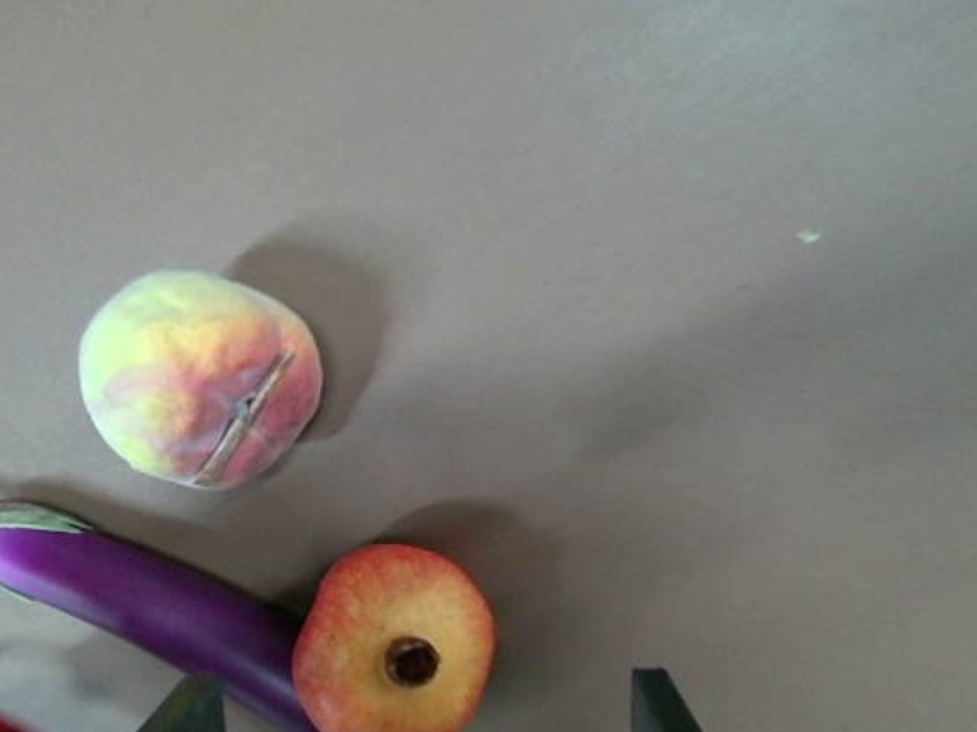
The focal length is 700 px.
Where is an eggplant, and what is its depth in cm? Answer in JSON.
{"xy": [131, 591], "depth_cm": 28.3}
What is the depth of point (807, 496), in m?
0.256
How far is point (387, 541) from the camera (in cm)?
29.2
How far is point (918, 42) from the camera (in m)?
0.211
